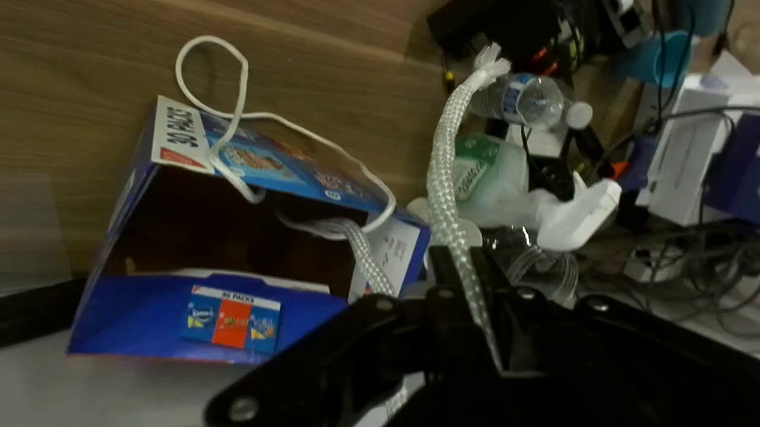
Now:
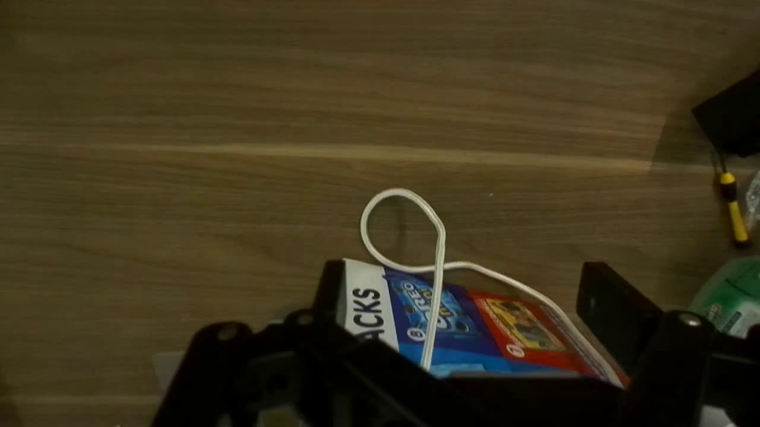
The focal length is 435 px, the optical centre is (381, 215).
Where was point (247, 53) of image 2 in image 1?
out of view
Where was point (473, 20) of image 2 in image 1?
out of view
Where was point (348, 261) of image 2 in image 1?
[163, 99]
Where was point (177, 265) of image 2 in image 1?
out of view
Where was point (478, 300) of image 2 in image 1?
[277, 143]
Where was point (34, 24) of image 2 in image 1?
out of view
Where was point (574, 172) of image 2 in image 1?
[351, 53]
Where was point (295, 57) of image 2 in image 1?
out of view
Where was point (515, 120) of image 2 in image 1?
[308, 0]
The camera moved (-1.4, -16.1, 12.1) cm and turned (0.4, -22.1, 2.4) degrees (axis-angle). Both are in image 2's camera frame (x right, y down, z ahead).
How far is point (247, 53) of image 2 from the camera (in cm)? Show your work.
In image 1: out of view, so can't triangulate
Estimated depth ≈ 34.2 cm
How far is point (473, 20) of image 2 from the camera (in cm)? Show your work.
In image 1: out of view, so can't triangulate
Estimated depth ≈ 34.0 cm
